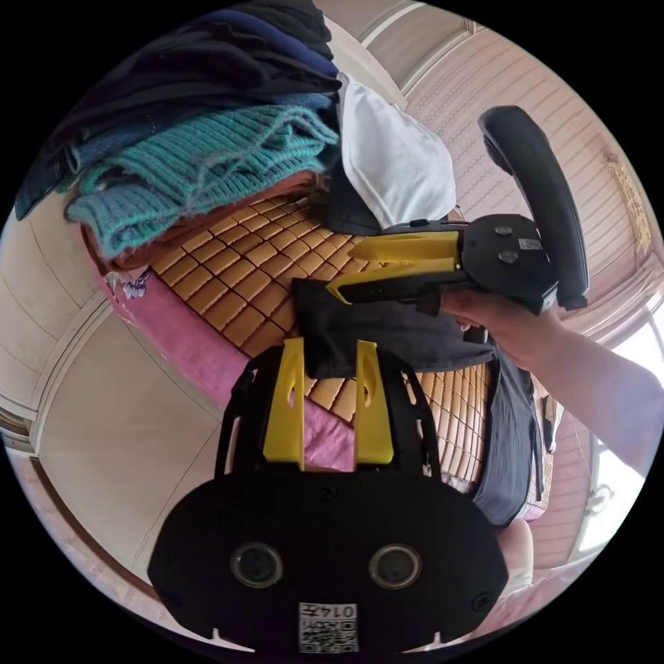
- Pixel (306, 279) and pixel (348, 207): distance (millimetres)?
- 148 millimetres.
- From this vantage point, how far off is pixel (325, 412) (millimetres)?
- 189 millimetres.
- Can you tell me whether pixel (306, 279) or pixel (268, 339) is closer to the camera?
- Pixel (268, 339).
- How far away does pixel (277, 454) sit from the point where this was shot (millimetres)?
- 60 millimetres.
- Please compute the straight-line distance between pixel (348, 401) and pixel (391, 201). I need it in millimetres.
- 263 millimetres.
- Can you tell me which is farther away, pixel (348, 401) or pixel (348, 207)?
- Pixel (348, 207).
